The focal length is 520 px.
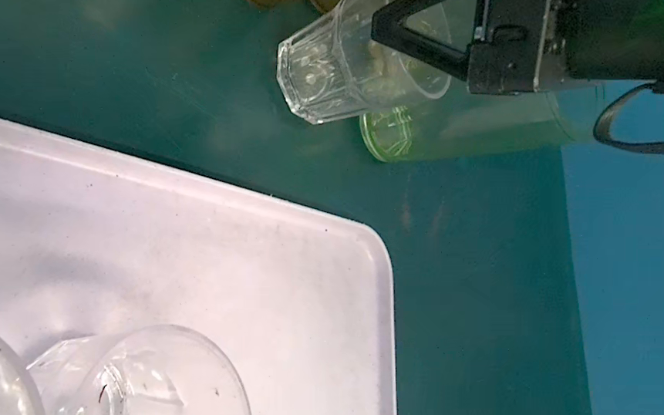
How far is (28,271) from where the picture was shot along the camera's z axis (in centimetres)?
22.0

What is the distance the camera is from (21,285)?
0.217m

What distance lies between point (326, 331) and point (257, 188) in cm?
10.7

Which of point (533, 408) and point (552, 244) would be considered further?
point (552, 244)

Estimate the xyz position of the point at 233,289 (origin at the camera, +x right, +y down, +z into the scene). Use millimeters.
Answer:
(-62, 49, 322)

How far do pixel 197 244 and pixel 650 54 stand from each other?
0.710ft

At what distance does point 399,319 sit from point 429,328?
1.67 inches

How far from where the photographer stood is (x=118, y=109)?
27.6 cm

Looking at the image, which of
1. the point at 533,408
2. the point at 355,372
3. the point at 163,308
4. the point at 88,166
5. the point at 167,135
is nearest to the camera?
the point at 88,166

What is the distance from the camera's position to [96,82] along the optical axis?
0.266 metres

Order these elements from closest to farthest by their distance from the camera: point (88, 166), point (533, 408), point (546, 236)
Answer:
point (88, 166) < point (533, 408) < point (546, 236)

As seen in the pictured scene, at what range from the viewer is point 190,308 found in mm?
295

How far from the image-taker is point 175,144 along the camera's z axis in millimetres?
305

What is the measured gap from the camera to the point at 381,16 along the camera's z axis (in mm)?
307

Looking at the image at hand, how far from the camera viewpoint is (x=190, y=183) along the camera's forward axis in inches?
11.99

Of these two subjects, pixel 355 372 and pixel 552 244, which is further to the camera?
pixel 552 244

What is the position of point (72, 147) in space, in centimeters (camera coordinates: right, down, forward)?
(-13.3, -2.9, 24.4)

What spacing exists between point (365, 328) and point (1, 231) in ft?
0.919

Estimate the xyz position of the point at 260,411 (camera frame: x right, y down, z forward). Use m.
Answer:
(-0.046, 0.119, 0.326)

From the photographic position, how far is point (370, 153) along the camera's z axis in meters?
0.461

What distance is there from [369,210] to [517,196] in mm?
262

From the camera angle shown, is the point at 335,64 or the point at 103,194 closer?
the point at 103,194
